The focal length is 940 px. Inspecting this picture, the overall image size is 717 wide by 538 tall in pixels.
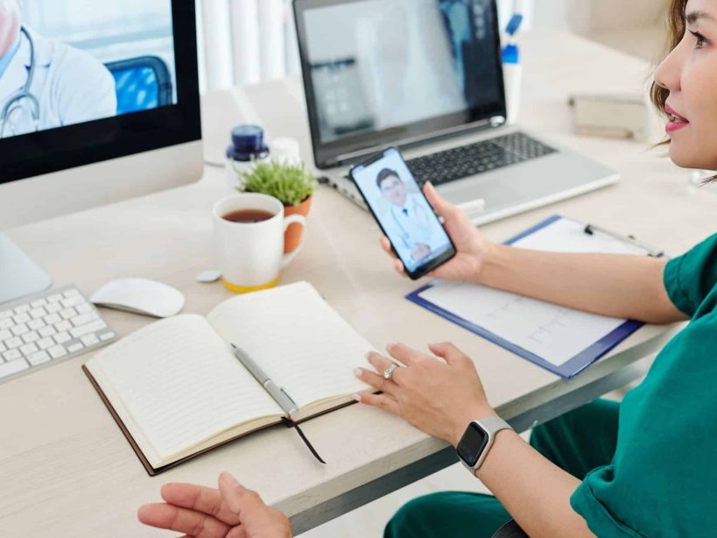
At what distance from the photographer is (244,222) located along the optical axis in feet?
3.93

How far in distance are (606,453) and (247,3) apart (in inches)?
80.0

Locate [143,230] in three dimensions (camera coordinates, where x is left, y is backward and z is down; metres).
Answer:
(0.31, -1.37, -0.06)

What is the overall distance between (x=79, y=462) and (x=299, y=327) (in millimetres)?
299

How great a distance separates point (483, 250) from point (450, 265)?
50 mm

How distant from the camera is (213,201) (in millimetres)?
1458

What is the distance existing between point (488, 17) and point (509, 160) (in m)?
0.27

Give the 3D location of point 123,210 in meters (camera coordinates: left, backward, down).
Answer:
(0.35, -1.43, -0.09)

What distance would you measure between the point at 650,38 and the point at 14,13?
2.73m

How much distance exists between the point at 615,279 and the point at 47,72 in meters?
0.75

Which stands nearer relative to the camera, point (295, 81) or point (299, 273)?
point (299, 273)

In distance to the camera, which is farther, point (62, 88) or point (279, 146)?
point (279, 146)

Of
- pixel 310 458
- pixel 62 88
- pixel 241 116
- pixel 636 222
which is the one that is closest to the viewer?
pixel 310 458

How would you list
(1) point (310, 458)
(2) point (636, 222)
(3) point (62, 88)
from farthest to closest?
(2) point (636, 222), (3) point (62, 88), (1) point (310, 458)

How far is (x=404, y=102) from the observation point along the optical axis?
1562 mm

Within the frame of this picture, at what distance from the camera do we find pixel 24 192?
1182mm

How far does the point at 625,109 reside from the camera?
5.51 ft

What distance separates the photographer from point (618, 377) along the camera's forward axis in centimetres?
120

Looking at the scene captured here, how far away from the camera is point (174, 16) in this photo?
1203 millimetres

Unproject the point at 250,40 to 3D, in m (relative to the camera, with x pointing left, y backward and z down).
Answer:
(0.34, -2.96, -0.72)

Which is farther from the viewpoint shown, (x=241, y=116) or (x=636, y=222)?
(x=241, y=116)

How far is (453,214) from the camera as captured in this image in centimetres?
129

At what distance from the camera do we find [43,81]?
3.76 ft
